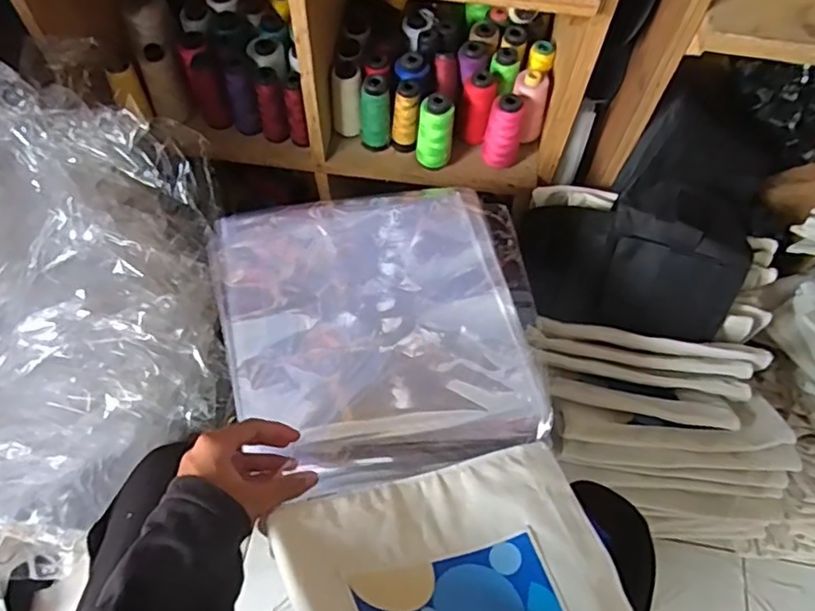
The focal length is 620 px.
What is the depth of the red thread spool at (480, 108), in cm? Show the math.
Endpoints: (482, 70), (474, 146)
True span ≈ 11.1 cm
Span in the image = sqrt((482 - 474)^2 + (146 - 70)^2) = 76 px
Distance from the camera = focal length * true span / span in the image = 620 * 11.1 / 76 = 90.6 cm
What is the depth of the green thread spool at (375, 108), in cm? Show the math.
Endpoints: (375, 75), (375, 151)
True span ≈ 11.0 cm
Span in the image = 151 - 75 = 76 px
Distance from the camera = focal length * true span / span in the image = 620 * 11.0 / 76 = 89.7 cm
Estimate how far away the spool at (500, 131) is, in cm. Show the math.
Endpoints: (512, 93), (495, 168)
True span ≈ 11.1 cm
Span in the image = sqrt((512 - 495)^2 + (168 - 93)^2) = 77 px
Distance from the camera = focal length * true span / span in the image = 620 * 11.1 / 77 = 89.4 cm
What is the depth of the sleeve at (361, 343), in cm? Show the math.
Endpoints: (227, 367), (513, 303)
True span ≈ 30.1 cm
Span in the image = sqrt((513 - 227)^2 + (367 - 303)^2) = 293 px
Distance from the camera = focal length * true span / span in the image = 620 * 30.1 / 293 = 63.7 cm
